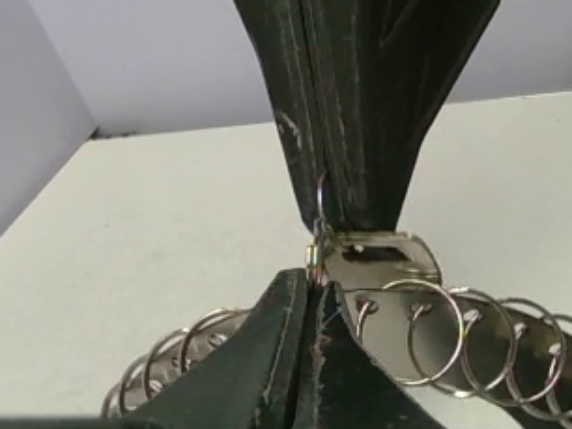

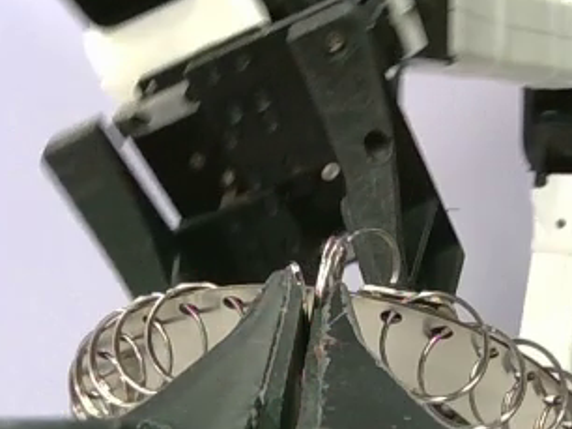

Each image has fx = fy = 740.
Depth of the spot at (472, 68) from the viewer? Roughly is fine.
41 cm.
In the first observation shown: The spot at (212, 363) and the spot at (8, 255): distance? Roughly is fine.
81 cm.
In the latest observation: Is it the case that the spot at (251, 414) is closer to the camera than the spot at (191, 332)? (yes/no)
Yes.
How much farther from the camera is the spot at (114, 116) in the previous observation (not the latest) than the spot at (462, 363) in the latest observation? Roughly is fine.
90 cm.
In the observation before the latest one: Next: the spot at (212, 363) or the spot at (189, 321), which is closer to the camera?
The spot at (212, 363).
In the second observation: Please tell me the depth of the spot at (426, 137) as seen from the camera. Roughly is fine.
75 cm.
